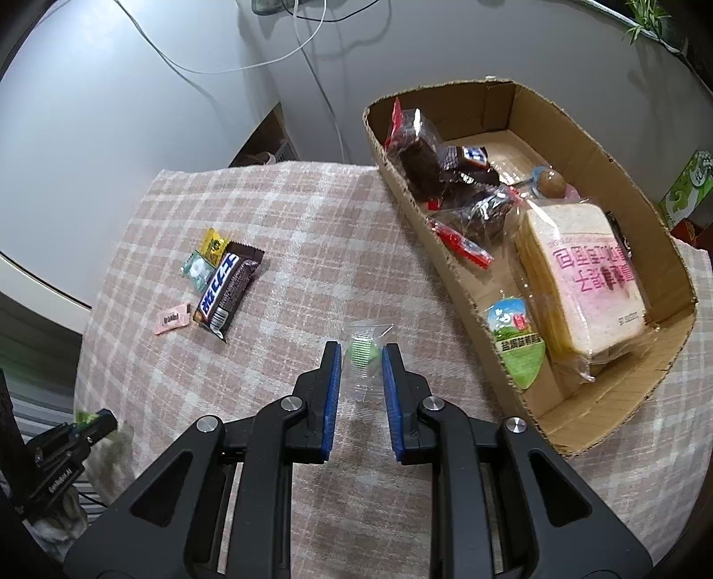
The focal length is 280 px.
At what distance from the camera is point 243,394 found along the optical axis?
0.567ft

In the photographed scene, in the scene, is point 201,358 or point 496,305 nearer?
point 496,305

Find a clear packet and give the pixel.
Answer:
(363,332)

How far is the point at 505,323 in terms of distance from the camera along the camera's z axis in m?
0.133

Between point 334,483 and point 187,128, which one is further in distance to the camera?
point 187,128

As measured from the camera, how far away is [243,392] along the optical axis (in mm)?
173

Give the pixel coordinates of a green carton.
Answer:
(686,187)

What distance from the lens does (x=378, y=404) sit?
0.157 m

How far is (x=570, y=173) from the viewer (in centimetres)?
17.6

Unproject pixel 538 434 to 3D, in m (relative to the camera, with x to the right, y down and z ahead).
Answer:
(0.052, 0.045, 0.058)

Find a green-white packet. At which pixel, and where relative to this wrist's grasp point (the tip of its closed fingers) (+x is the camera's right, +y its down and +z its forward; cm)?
(195, 269), offset (-15.1, -4.7, 9.2)

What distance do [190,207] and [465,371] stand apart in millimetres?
315

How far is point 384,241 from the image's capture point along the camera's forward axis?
20.2 cm

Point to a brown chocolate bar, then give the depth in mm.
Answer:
(227, 285), 188 mm

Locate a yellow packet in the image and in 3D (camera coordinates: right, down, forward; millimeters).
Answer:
(212,242), at (-132, -35, 223)

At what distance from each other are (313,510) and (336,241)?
19.7cm

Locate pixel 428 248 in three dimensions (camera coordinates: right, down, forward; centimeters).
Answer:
(4.4, -2.1, 16.8)

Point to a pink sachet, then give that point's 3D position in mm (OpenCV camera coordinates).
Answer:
(171, 319), at (-171, 35, 209)

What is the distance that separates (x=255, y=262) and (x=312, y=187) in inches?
3.46

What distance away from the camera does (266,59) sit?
45.9cm

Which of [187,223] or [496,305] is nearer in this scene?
[496,305]

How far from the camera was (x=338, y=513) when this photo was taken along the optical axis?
128 millimetres

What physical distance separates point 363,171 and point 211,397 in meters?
0.231
